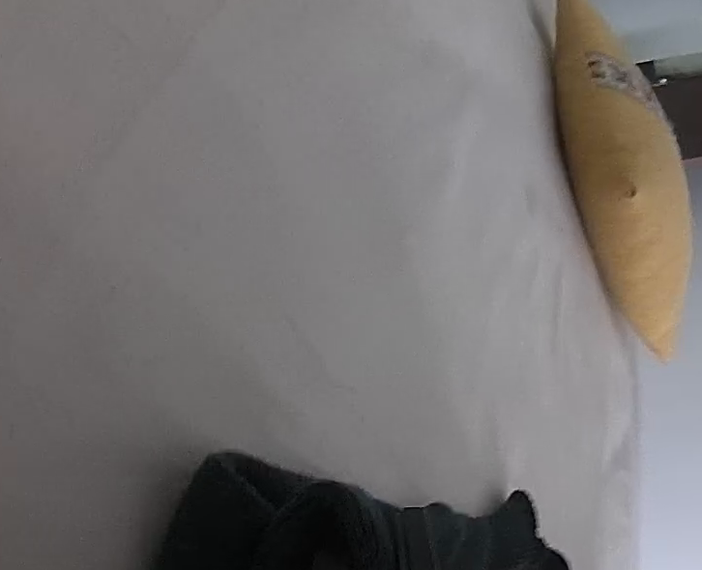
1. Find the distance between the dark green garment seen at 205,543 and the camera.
12 cm
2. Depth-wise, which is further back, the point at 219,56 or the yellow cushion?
the yellow cushion
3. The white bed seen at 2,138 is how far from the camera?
10 cm
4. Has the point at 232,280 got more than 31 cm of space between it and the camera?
no
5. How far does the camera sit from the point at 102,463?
11 cm
